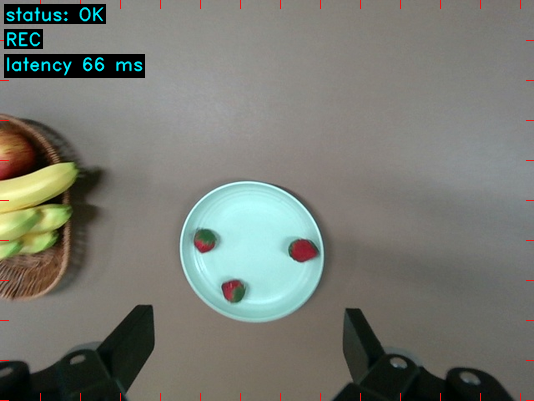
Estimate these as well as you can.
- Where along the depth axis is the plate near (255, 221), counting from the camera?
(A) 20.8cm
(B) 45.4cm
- (B) 45.4cm
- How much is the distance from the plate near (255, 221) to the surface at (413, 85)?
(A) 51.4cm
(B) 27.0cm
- (B) 27.0cm
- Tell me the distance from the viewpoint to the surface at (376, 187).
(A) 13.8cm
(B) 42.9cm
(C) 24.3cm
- (B) 42.9cm
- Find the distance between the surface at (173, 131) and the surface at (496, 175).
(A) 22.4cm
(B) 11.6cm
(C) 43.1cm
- (C) 43.1cm
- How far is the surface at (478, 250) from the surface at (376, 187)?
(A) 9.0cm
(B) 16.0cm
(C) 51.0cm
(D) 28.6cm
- (B) 16.0cm
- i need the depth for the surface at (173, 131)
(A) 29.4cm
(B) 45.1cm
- (B) 45.1cm
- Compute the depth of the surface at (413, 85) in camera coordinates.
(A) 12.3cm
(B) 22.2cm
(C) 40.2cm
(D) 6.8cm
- (C) 40.2cm
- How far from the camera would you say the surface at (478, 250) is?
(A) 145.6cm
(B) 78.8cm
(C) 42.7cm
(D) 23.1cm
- (C) 42.7cm
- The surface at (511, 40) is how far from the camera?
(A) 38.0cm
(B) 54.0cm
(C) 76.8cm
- (A) 38.0cm
